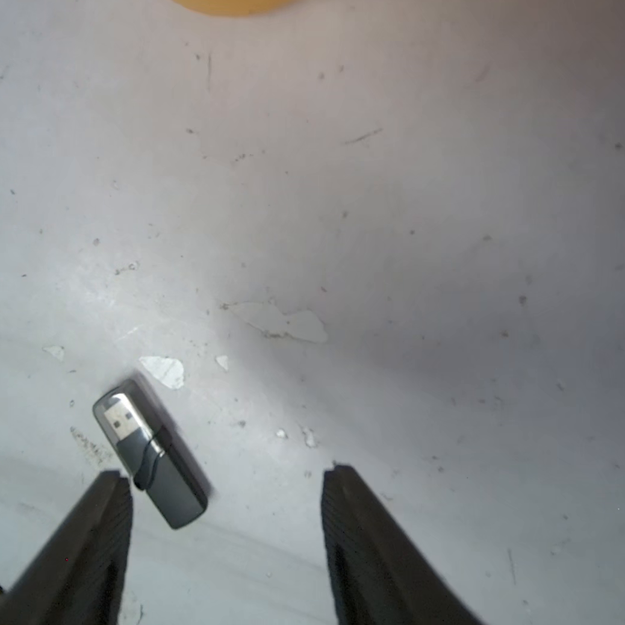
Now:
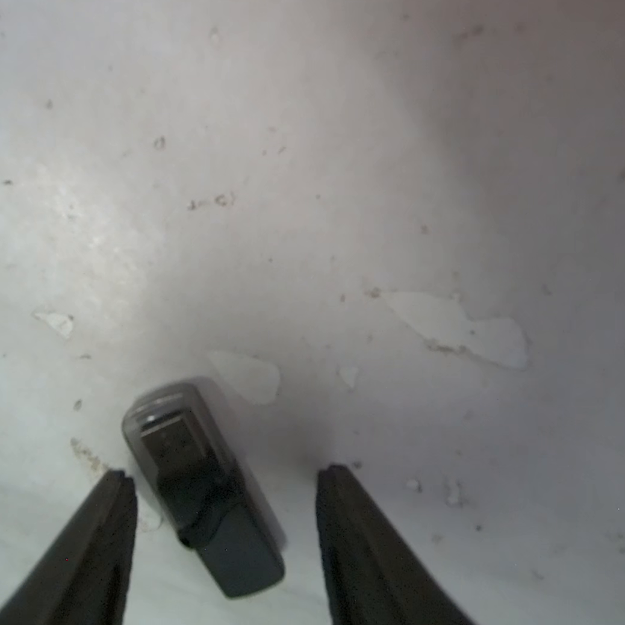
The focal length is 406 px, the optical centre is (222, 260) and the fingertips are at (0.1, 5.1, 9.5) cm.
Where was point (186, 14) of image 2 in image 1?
[99, 176]
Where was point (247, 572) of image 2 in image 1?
[180, 509]
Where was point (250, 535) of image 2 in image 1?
[179, 480]
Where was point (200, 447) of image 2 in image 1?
[137, 417]
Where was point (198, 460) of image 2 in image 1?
[138, 428]
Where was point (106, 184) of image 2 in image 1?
[72, 268]
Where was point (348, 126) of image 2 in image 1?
[189, 215]
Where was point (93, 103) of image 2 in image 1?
[61, 227]
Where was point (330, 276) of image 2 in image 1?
[197, 300]
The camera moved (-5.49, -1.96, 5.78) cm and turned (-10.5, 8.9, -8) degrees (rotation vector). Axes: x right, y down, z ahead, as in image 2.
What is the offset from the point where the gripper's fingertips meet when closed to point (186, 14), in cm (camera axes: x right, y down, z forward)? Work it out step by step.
Match in image 1: (99, 176)
Lens distortion: small
Without the rotation = (99, 176) rotated by (10.5, -8.9, 8) degrees = (36, 63)
Disparity in x = 36 - 186 = -150 px
Pixels from centre = 36 - 222 = -186 px
Depth = (focal length · move right - pixels from centre · move ahead) / disparity = (406 · (-5.49) - (-186) · 5.78) / (-150) = (-2228.94 - (-1075.08)) / (-150) = -1153.86 / (-150) = 7.7 cm
Right of the camera ≈ -0.7 cm
Down from the camera ≈ -4.3 cm
From the fingertips = (right, down, depth) - fingertips = (-0.7, -4.3, 7.7) - (0.1, 5.1, 9.5) = (-0.8, -9.4, -1.8) cm
Between the fingers? no
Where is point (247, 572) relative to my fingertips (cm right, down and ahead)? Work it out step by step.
Match in image 1: (180, 509)
Lens distortion: small
Without the rotation = (180, 509) rotated by (10.5, -8.9, 8) degrees = (93, 411)
Disparity in y = 411 - 572 = -161 px
Pixels from centre = 411 - 260 = 151 px
Depth = (focal length · move down - pixels from centre · move ahead) / disparity = (406 · (-1.96) - 151 · 5.78) / (-161) = (-795.76 - 872.78) / (-161) = -1668.54 / (-161) = 10.4 cm
Right of the camera ≈ 0.6 cm
Down from the camera ≈ 7.5 cm
From the fingertips = (right, down, depth) - fingertips = (0.6, 7.5, 10.4) - (0.1, 5.1, 9.5) = (0.5, 2.4, 0.9) cm
Between the fingers? no
